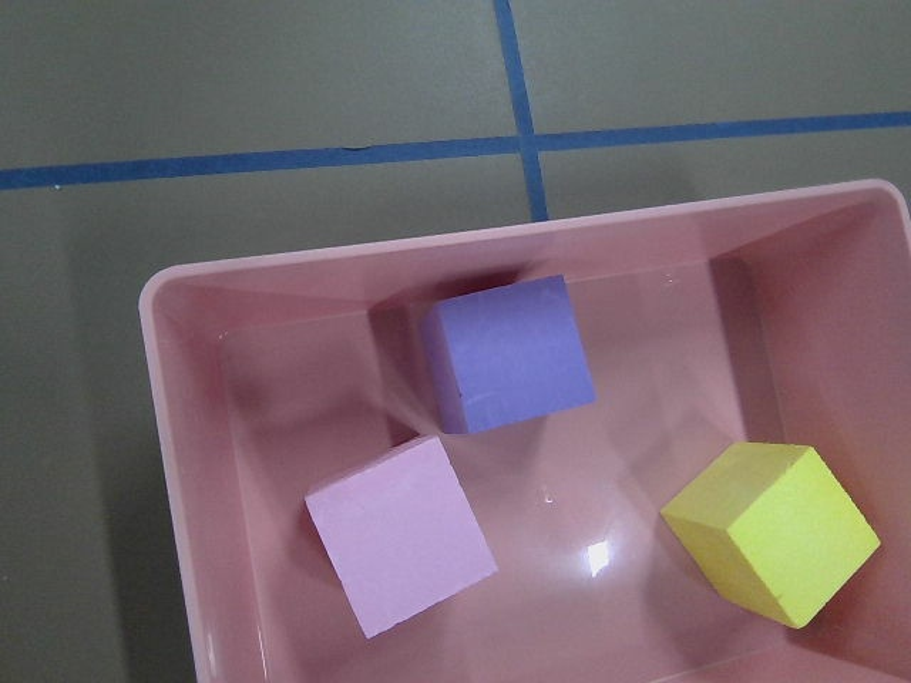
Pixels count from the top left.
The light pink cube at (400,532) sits 27.7 centimetres from the camera.
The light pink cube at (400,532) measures 6.1 centimetres across.
